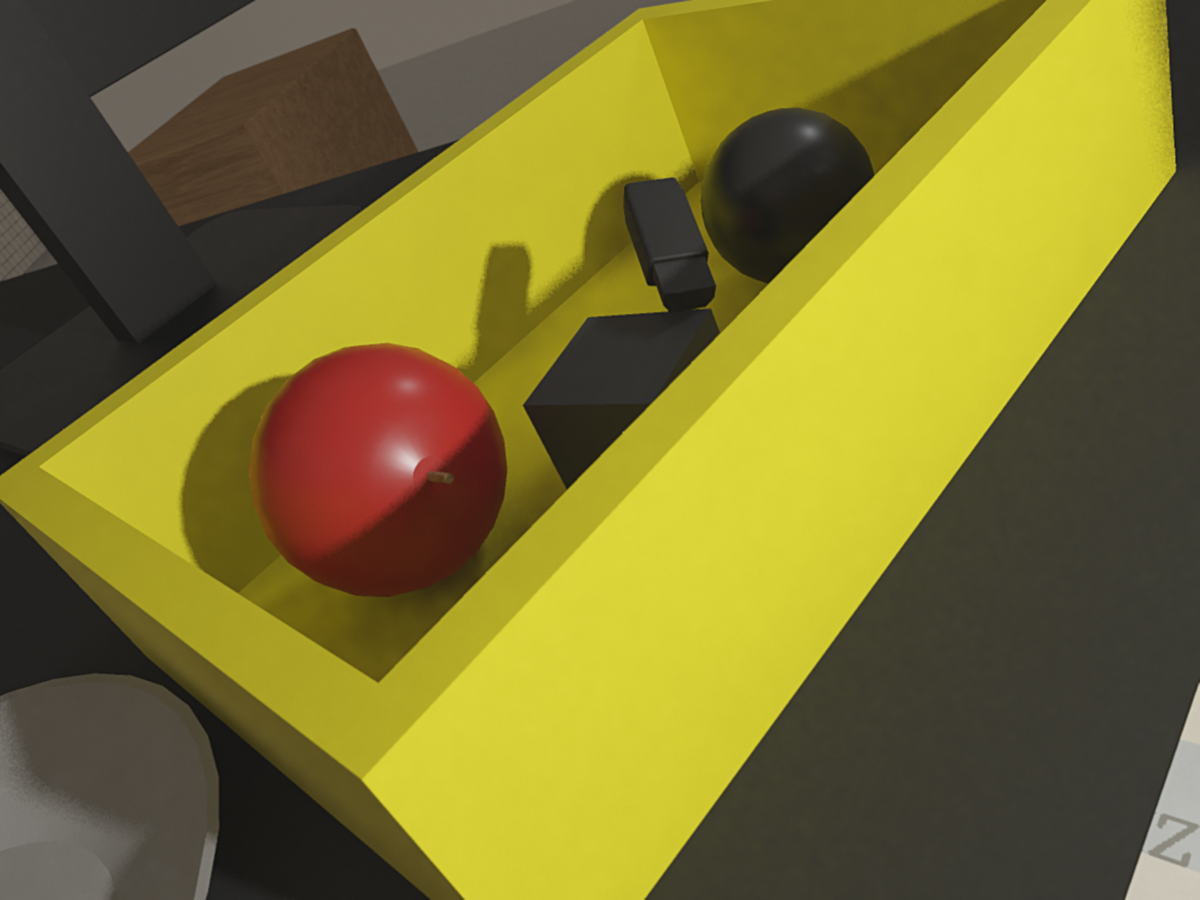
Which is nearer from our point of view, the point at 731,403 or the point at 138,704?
the point at 731,403

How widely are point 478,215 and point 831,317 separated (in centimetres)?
19.5

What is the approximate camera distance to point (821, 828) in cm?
19.9

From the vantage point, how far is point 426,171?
36.1 centimetres

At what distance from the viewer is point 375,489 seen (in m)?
0.256

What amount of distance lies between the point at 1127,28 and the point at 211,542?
1.001ft

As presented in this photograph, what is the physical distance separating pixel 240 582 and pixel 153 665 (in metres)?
0.036

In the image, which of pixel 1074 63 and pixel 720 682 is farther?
pixel 1074 63

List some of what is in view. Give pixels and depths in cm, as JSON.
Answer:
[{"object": "ball", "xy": [779, 187], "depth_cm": 31.3}]

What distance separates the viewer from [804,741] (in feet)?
0.707

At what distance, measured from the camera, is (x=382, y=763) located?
151 mm

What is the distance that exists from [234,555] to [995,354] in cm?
23.5

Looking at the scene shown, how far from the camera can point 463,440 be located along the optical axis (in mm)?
269

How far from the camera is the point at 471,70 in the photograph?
454.9cm

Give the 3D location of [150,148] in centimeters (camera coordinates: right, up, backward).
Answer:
(-77.9, 52.2, -178.9)

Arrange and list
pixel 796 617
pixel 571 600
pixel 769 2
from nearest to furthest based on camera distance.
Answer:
pixel 571 600
pixel 796 617
pixel 769 2

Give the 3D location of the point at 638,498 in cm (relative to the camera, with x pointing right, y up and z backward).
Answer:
(0.7, -0.8, -17.9)

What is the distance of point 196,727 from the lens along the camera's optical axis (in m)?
0.254
